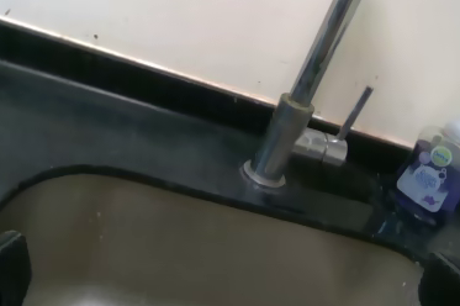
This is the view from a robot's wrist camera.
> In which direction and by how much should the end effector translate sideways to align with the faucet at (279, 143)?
3.4 cm to the right
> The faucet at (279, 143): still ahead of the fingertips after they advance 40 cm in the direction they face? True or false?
false
